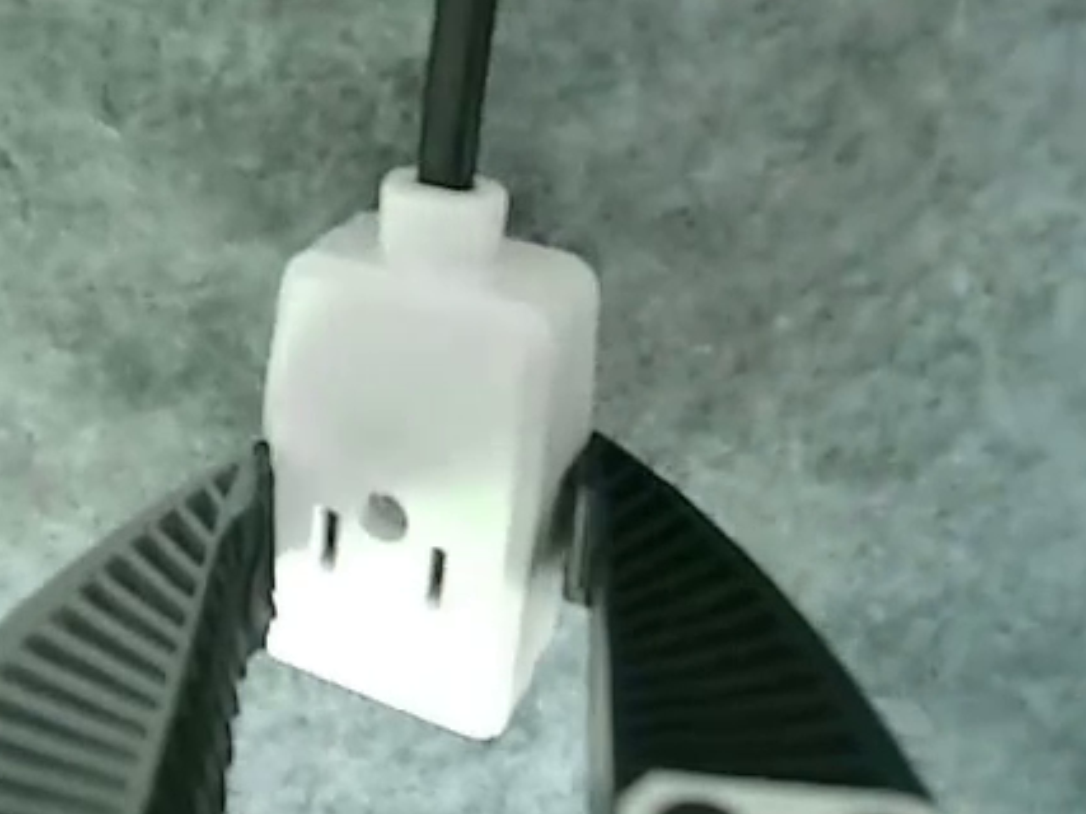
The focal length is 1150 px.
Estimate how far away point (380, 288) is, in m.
0.106
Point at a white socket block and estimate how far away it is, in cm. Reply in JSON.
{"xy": [423, 459], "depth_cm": 10.9}
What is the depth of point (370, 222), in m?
0.116
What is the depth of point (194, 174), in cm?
11.5
